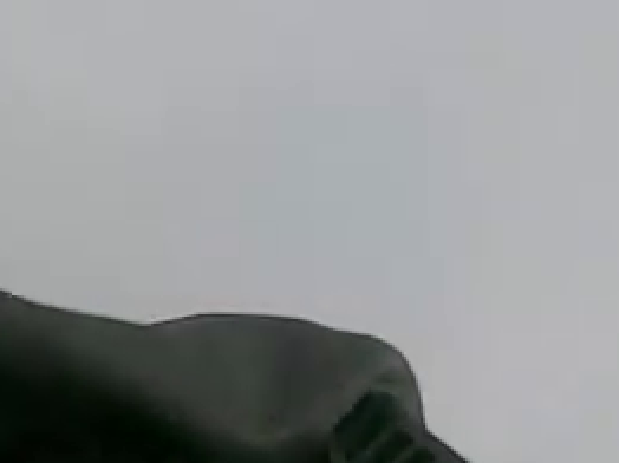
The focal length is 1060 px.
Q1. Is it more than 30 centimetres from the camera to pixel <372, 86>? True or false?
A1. true

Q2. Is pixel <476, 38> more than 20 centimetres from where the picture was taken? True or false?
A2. true

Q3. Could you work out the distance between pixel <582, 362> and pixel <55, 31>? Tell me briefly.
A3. Going straight from pixel <582, 362> to pixel <55, 31> covers 31.8 centimetres.

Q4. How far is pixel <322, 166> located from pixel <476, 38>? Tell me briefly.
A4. The actual distance between pixel <322, 166> and pixel <476, 38> is close to 10.2 centimetres.

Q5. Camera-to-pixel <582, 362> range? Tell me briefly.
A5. Measured from the camera, pixel <582, 362> is 55.2 centimetres away.

